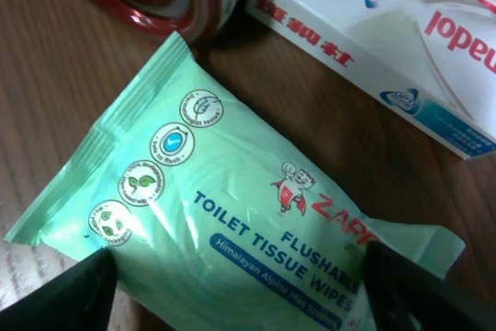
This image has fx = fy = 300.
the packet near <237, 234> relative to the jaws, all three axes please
Shift 0.1 cm to the right, 1.7 cm up and 0.2 cm back.

